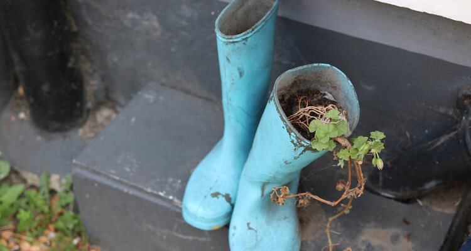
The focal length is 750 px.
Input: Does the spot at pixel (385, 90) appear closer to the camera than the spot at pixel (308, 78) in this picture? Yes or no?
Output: no
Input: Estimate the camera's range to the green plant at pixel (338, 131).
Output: about 1.10 m
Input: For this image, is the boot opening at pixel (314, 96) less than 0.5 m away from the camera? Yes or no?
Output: no
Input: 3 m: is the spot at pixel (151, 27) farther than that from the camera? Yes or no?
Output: no
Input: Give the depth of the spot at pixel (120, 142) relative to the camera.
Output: about 1.54 m
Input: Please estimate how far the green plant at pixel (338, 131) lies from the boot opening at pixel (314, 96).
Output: about 0.10 m
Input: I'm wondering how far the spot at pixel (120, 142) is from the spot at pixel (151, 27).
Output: about 0.26 m
